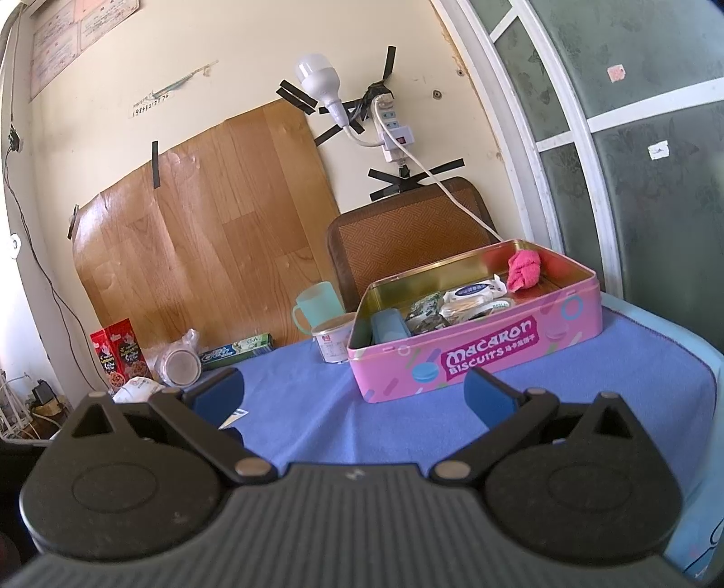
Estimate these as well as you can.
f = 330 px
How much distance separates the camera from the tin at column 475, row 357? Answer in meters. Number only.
0.328
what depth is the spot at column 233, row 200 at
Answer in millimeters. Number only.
718
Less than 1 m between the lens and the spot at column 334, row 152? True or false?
true
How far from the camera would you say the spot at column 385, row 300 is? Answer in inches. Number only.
25.2
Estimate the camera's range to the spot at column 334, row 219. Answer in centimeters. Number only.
72.7
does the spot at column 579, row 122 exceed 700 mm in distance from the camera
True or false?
false
